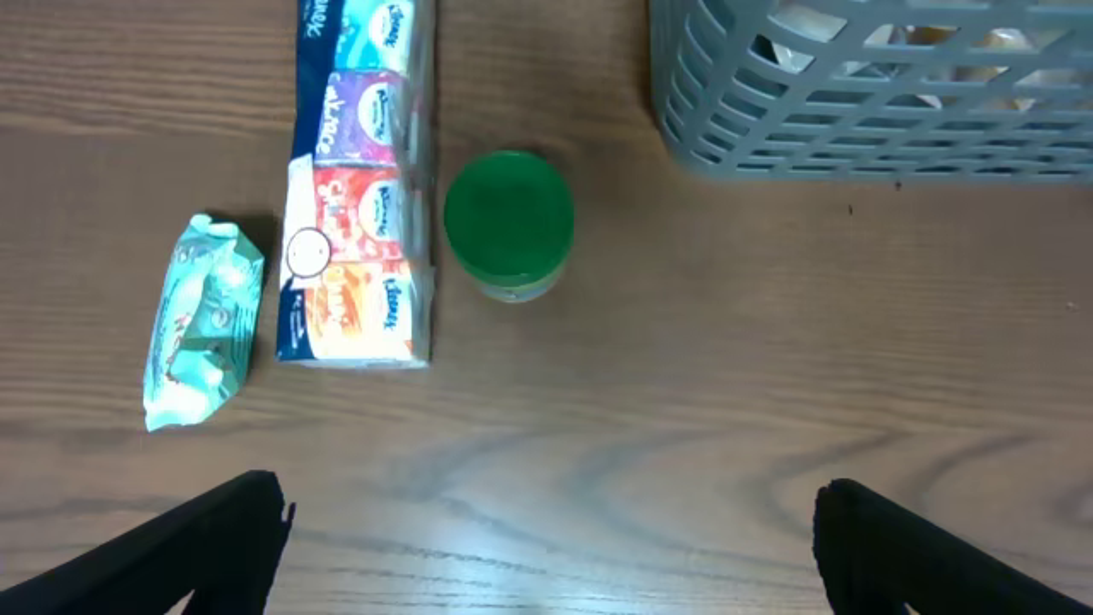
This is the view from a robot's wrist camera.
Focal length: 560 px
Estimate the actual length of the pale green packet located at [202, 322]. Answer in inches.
4.7

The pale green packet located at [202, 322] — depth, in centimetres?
30.8

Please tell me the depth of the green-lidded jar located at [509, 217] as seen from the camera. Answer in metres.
0.276

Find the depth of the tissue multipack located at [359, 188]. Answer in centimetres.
30.1

